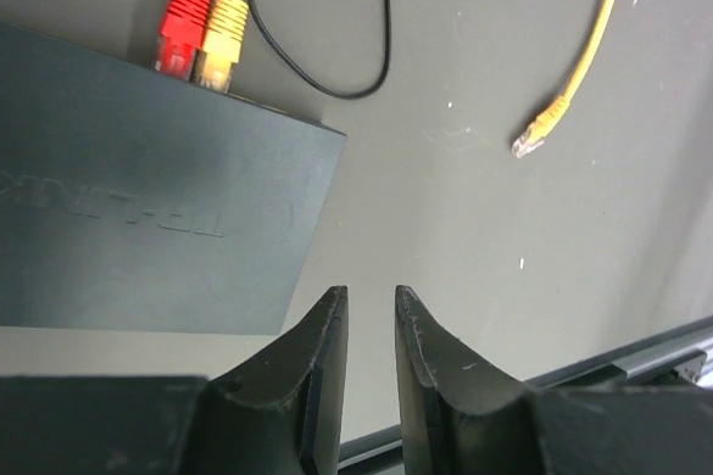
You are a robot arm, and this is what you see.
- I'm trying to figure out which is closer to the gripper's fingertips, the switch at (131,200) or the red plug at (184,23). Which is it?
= switch
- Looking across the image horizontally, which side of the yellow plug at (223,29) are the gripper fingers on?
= right
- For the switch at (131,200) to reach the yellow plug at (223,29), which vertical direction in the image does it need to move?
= up
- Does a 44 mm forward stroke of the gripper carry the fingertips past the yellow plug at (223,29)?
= no
